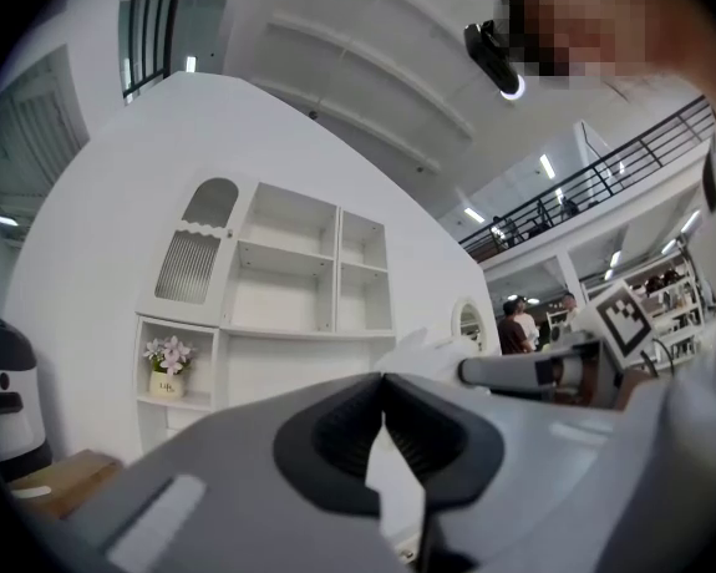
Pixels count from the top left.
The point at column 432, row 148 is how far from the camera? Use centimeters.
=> Depth: 386.4 centimeters.
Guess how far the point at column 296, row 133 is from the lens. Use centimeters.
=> It's roughly 130.2 centimeters from the lens.
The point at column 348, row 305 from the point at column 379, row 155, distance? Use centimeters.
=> Approximately 434.6 centimeters.
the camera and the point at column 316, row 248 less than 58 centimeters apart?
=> No
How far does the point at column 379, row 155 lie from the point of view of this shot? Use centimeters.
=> The camera is 389.3 centimeters from the point at column 379, row 155.
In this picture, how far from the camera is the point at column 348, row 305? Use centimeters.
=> Maybe 105.2 centimeters.
